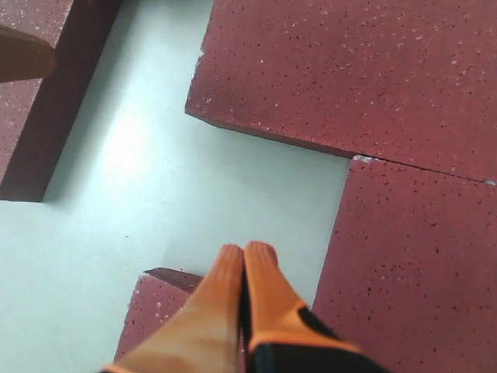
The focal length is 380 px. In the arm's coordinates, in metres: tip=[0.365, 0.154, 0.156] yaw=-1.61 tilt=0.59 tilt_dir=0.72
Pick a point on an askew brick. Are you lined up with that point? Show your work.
Askew brick: at (408, 287)
Spot straight below the gripper: (326, 236)
Gap right in the picture ≈ 0.045 m
Gap up in the picture ≈ -0.025 m
Picture right, in the arm's axes = (cos(yaw), sin(yaw)) = (cos(-1.61), sin(-1.61)) = (-0.039, -0.999)
Picture up, in the arm's axes = (-sin(yaw), cos(yaw)) = (0.999, -0.039)
Move = gap right × picture right + gap up × picture up = 0.045 × (-0.039, -0.999) + (-0.025) × (0.999, -0.039) = (-0.027, -0.044) m
Goal = tip + move = (0.365, 0.154) + (-0.027, -0.044) = (0.338, 0.110) m
Length of the move = √((-0.027)² + (-0.044)²) = 0.052 m
Lined up (within 0.02 m)? 0.052 ≥ 0.02, so no
